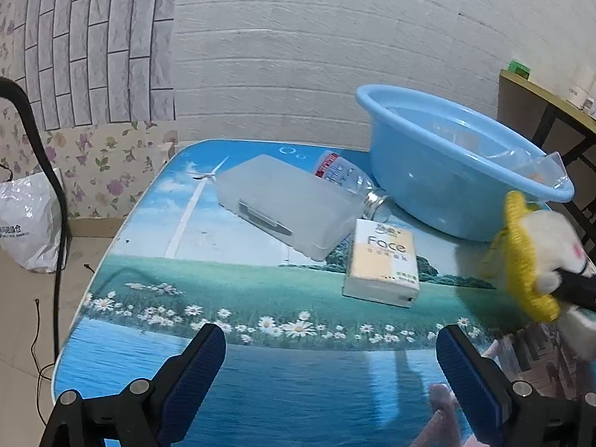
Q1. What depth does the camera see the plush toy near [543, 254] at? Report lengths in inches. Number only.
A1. 5.4

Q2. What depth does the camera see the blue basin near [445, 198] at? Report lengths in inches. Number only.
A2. 8.6

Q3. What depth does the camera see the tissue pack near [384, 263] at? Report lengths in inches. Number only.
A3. 7.2

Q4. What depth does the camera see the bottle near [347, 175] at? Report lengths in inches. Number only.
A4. 9.6

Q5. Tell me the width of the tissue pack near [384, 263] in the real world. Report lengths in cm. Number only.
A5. 4.8

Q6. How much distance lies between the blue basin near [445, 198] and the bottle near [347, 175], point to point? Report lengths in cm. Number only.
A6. 8.6

